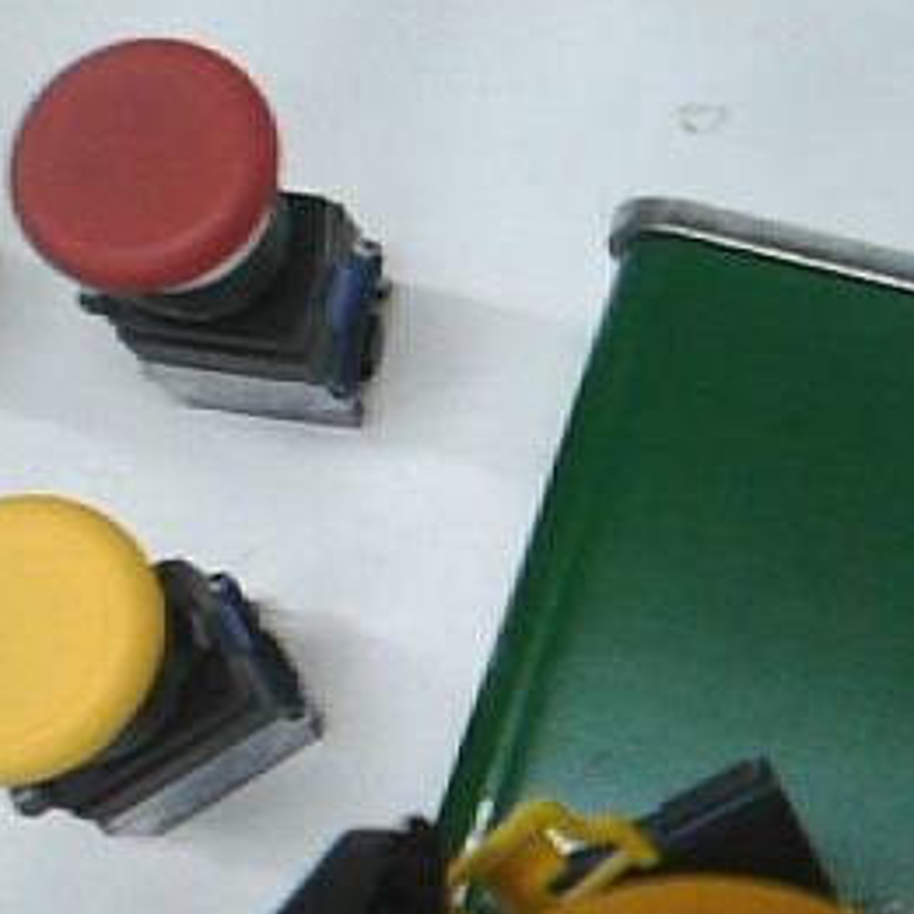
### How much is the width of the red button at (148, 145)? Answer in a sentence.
For the red button at (148, 145), the width is 3.7 cm.

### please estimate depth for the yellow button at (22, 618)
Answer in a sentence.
The camera's distance to the yellow button at (22, 618) comes out to 22.4 cm.

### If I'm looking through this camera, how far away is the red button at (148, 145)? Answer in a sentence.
The red button at (148, 145) sits 24.1 cm from the camera.

